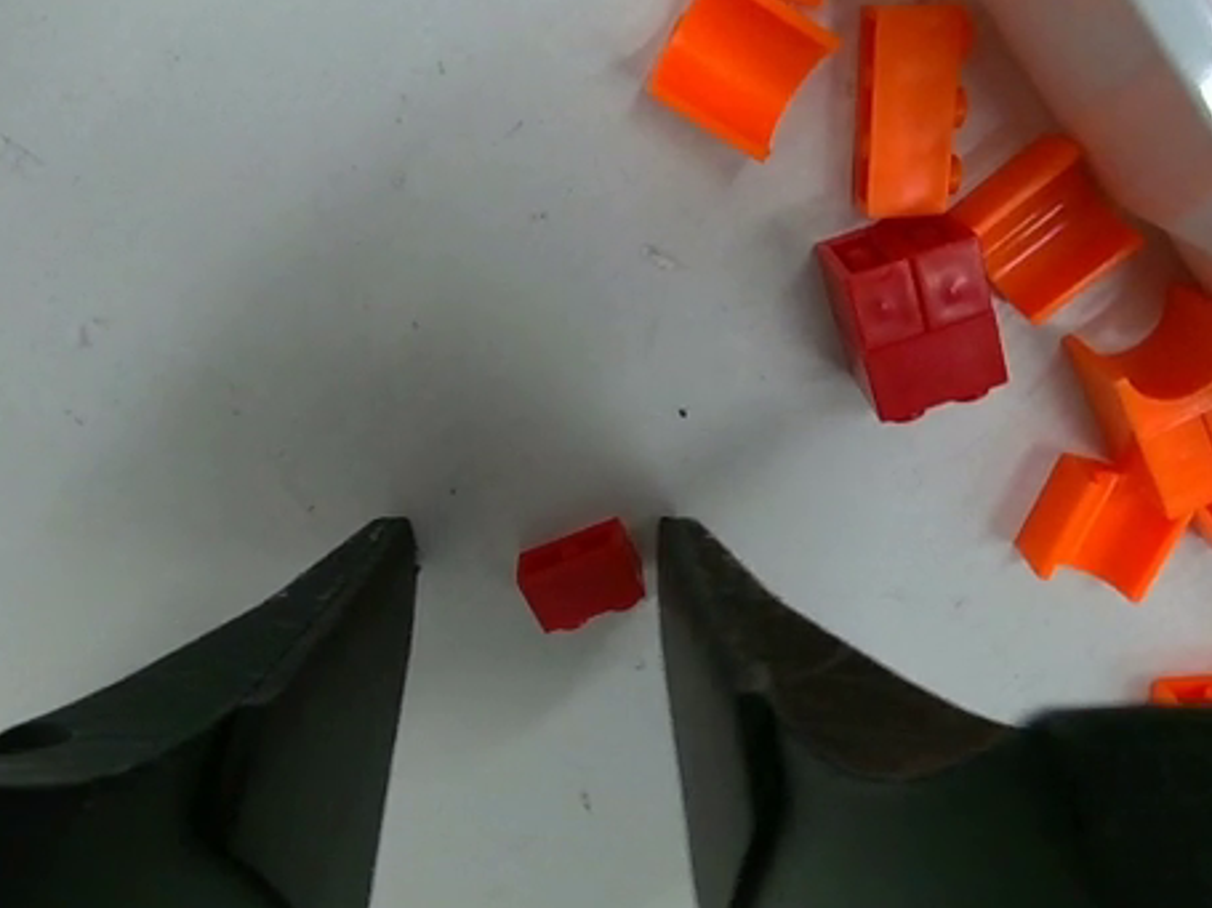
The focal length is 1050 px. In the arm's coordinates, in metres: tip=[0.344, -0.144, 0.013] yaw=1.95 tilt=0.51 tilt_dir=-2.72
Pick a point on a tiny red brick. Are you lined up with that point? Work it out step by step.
Tiny red brick: at (582, 573)
Going straight down, the gripper lands at: (528, 538)
Offset right in the picture ≈ 0.007 m
Offset up in the picture ≈ -0.003 m
Picture right, in the arm's axes = (cos(yaw), sin(yaw)) = (cos(1.95), sin(1.95)) = (-0.370, 0.929)
Picture up, in the arm's axes = (-sin(yaw), cos(yaw)) = (-0.929, -0.370)
Move = offset right × picture right + offset up × picture up = 0.007 × (-0.370, 0.929) + (-0.003) × (-0.929, -0.370) = (0.000, 0.008) m
New position = tip + move = (0.344, -0.144) + (0.000, 0.008) = (0.344, -0.136) m
Distance to move = √(0.000² + 0.008²) = 0.008 m
Lined up (within 0.02 m)? 0.008 < 0.02, so yes
